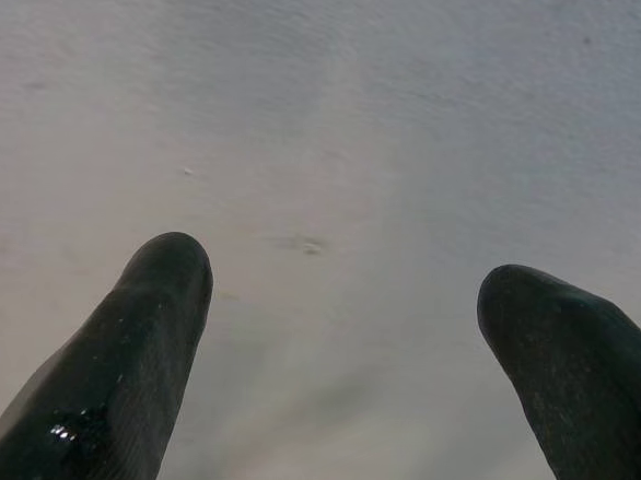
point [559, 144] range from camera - 9.1 inches
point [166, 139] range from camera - 9.1 inches
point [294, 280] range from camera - 11.6 inches
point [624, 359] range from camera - 2.5 inches
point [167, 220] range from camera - 10.4 inches
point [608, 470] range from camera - 2.5 inches
